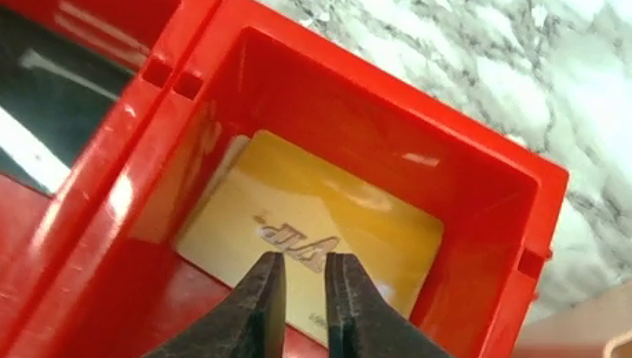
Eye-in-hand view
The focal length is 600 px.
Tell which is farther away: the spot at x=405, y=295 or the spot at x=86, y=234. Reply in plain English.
The spot at x=405, y=295 is the farther one.
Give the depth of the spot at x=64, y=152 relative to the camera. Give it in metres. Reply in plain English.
About 0.235 m.
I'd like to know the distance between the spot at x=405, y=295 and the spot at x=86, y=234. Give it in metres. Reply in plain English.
About 0.128 m, straight-line.
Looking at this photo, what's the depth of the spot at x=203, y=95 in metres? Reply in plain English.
About 0.170 m from the camera.
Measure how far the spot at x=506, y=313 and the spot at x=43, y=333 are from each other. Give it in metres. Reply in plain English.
I get 0.122 m.
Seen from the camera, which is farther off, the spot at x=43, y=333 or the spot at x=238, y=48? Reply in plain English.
The spot at x=238, y=48 is deeper.
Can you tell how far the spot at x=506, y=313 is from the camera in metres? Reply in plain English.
Looks like 0.167 m.
